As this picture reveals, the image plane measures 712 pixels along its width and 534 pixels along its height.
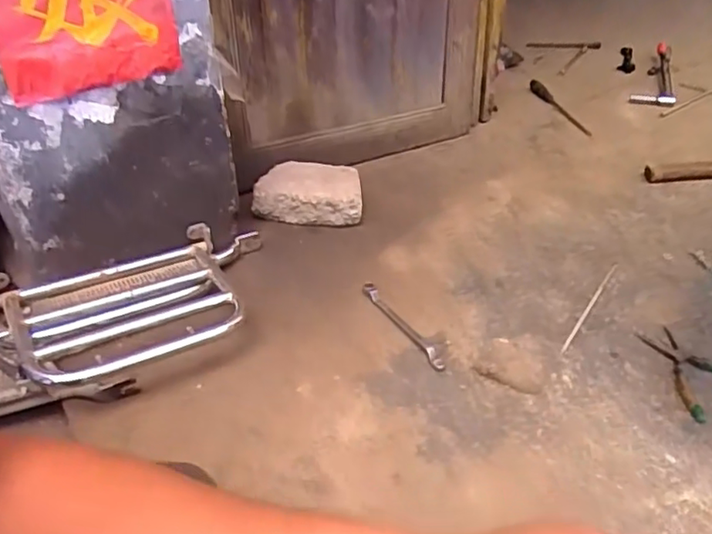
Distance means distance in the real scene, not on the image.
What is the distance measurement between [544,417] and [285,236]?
2.032 ft

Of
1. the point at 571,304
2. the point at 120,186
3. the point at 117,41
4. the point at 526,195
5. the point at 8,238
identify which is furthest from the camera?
the point at 526,195

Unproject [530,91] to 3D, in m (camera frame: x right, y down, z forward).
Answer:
(0.537, -0.541, 1.911)

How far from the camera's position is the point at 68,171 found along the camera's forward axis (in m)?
0.91

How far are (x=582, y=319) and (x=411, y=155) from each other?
0.62 metres

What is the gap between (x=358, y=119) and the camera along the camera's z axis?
4.543 ft

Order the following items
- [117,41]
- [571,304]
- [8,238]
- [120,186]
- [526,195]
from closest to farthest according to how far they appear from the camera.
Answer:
[117,41], [120,186], [571,304], [8,238], [526,195]

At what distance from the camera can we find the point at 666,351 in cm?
98.5

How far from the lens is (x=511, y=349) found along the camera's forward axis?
38.84 inches

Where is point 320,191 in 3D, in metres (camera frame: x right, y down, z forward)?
(-0.073, -0.154, 1.253)

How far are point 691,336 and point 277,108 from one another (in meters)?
0.88

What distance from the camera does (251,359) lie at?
0.96 m

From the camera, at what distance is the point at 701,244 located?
123.3cm

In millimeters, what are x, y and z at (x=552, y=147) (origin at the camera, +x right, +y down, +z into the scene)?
(508, -308, 1605)

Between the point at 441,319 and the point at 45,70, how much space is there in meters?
0.71

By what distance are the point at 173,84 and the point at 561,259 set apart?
77.3cm

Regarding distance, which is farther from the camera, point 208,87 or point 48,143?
point 208,87

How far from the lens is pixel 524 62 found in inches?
83.65

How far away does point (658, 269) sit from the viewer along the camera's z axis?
46.84 inches

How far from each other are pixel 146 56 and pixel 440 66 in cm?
82.3

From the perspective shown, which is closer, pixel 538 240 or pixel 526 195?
pixel 538 240

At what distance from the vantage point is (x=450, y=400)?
90.1 centimetres
